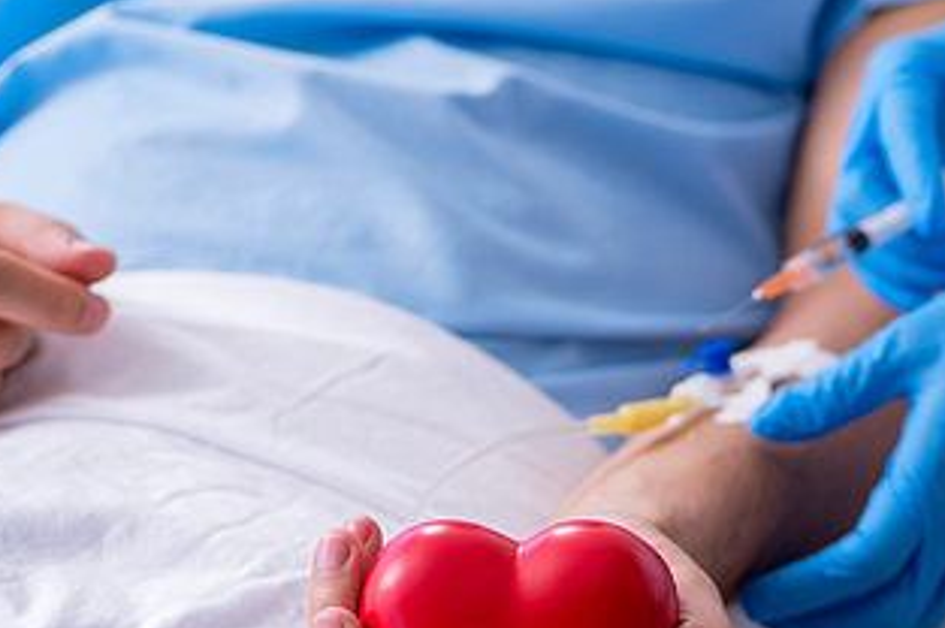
Side to side, the width of the yellow iv connector at (638, 415) is about 10 mm.
In the real world, the longest dimension of the yellow iv connector at (638, 415) is about 37 mm.
The estimated depth of the syringe at (877, 227) from the camera is 605 mm.
